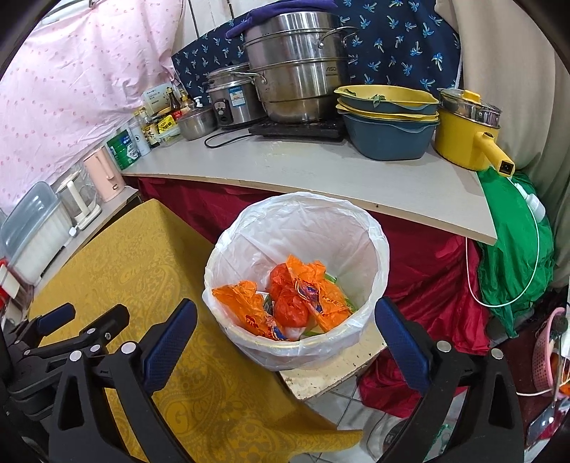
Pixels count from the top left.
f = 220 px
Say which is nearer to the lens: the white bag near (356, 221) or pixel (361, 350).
The white bag near (356, 221).
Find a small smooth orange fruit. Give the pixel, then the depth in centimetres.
No small smooth orange fruit in view.
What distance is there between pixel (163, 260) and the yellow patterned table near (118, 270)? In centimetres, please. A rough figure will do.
13 centimeters.
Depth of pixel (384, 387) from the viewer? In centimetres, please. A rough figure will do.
61 centimeters.
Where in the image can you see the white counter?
(320, 167)
